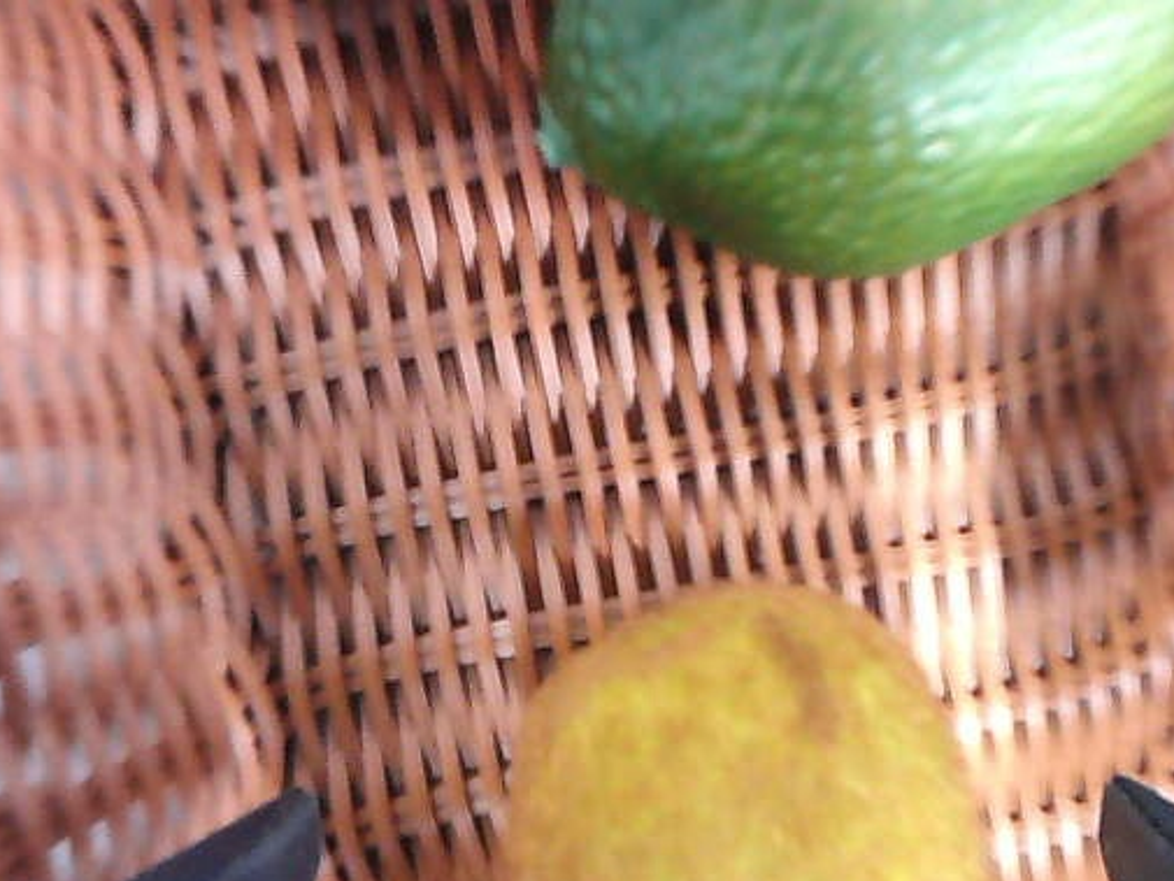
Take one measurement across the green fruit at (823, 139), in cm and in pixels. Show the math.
Real size: about 6.6 cm
Opposite edges: (540, 139), (1156, 139)
Apparent size = 1156 - 540 = 616 px
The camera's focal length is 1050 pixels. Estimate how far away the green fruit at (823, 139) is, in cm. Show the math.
Distance from the camera = focal length * real size / apparent size = 1050 * 6.6 / 616 = 11.2 cm
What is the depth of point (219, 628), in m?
0.142
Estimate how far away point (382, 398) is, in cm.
14.8
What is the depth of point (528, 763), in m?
0.121
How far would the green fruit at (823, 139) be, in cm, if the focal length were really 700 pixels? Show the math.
Distance from the camera = focal length * real size / apparent size = 700 * 6.6 / 616 = 7.5 cm
